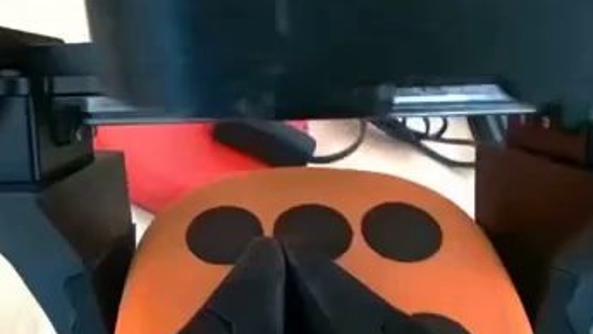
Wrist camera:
How far does the spot at pixel [552, 216] lie from the point of view of this shot (metres)?
Answer:
0.103
Is the spot at pixel [590, 176] farther from the camera than the spot at pixel [384, 129], or is it the other way around?
Answer:
spot at pixel [384, 129]
farther from camera: the spot at pixel [442, 178] or the spot at pixel [444, 315]?
Answer:
spot at pixel [442, 178]
Can you tell how far the spot at pixel [43, 78] is from the camera (metres)?
Answer:
0.085
Depth to the spot at pixel [349, 290], please. [metres]
Answer:
0.083
I'd like to know the distance between the spot at pixel [349, 290] and the spot at pixel [442, 178]. [metres]
Answer:
0.188
